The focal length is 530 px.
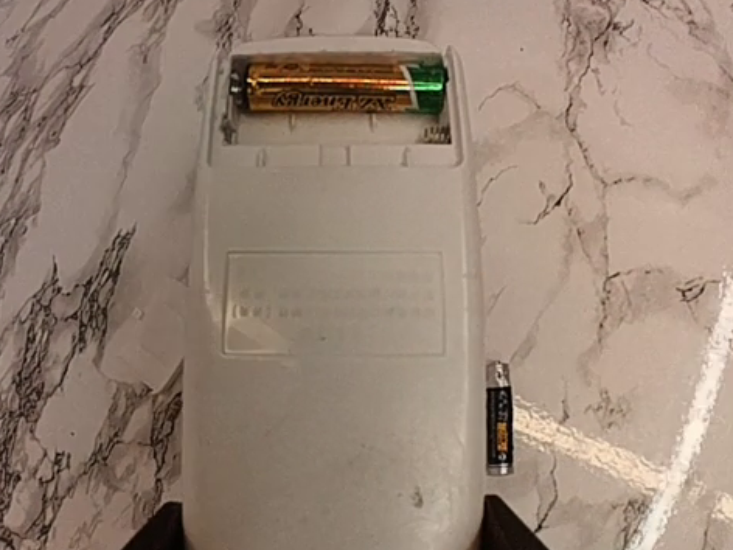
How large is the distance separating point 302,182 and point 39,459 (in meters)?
0.236

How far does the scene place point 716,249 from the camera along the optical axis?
0.190m

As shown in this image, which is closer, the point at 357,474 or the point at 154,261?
the point at 357,474

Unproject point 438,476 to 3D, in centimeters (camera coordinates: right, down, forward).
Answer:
(1.2, 3.3, 8.3)

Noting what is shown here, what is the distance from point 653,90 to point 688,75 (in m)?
0.025

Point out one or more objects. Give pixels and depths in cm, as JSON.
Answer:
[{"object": "gold battery", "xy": [340, 89], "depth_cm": 10.3}, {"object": "white remote control", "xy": [331, 337], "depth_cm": 8.7}]

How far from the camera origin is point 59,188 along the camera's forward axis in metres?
0.272

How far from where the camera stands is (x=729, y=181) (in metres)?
0.196

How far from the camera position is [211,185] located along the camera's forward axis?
3.64 inches

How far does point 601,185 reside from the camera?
0.684 ft

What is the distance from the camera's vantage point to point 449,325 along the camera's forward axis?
0.290 ft

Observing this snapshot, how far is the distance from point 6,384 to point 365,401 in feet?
0.850

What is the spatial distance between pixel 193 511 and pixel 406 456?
1.48 inches

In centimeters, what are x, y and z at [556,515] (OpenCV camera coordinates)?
(7.3, 9.1, 17.7)

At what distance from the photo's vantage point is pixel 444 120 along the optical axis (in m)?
0.105

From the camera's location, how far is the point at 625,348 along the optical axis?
7.44 inches

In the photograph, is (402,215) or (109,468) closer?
(402,215)
